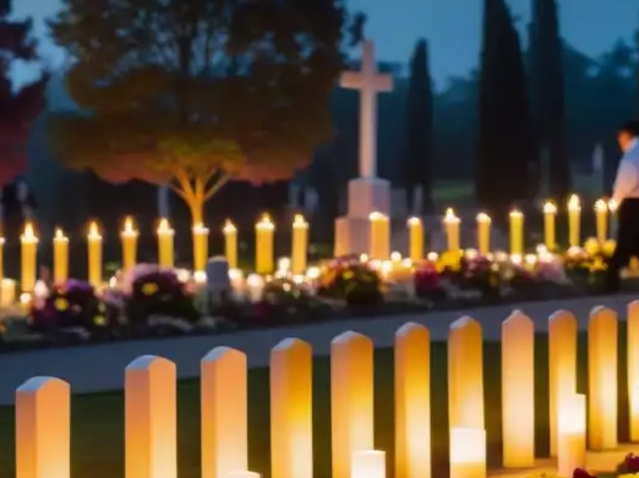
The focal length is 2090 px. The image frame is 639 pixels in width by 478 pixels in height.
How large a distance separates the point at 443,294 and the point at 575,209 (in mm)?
6059

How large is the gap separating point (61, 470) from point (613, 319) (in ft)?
13.6

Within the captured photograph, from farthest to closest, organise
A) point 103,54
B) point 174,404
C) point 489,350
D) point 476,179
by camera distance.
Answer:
point 476,179, point 103,54, point 489,350, point 174,404

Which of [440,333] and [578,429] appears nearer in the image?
[578,429]

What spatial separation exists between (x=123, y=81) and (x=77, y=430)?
816 inches

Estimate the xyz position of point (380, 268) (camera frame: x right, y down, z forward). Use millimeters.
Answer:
(564, 274, 19487)

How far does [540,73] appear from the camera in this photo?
4664cm

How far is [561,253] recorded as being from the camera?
23145mm

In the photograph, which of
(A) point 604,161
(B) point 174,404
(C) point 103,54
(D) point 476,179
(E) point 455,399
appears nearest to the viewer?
(B) point 174,404

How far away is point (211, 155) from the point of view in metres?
30.8

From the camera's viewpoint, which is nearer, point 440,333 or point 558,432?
point 558,432

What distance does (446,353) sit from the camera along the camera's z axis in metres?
14.8

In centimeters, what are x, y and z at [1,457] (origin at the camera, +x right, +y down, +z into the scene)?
(-147, 101, 960)

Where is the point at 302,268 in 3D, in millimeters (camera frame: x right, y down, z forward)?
(-157, 279, 19847)

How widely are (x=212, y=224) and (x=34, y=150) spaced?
14.3m

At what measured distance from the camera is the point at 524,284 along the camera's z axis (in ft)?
66.5

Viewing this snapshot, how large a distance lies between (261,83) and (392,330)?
15.2 m

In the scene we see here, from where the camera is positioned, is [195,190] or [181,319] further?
[195,190]

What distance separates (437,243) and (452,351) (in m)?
17.3

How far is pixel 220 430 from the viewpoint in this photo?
723 centimetres

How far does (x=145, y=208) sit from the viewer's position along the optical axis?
39.1m

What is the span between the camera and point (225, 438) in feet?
23.7

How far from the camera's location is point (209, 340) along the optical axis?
15244 millimetres
